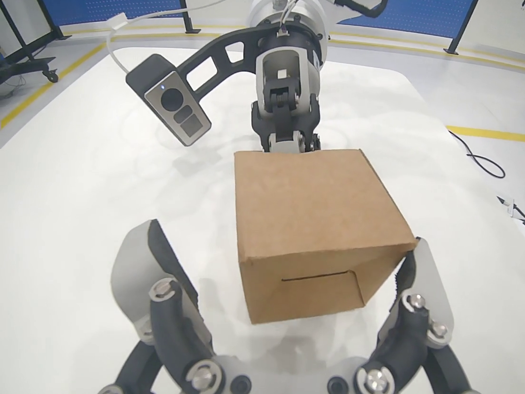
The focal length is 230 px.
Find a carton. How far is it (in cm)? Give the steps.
Pixel: (308, 210)
Endpoints: (237, 238), (410, 228)
Size in the image = √((410 - 237)² + (238 - 228)²) = 173 px
Physical size ≈ 7.9 cm
Distance from the camera = focal length · physical size / size in the image = 230 · 7.9 / 173 = 10.5 cm
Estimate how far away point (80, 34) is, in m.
2.28
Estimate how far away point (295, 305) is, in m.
0.13
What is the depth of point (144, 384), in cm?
7.0
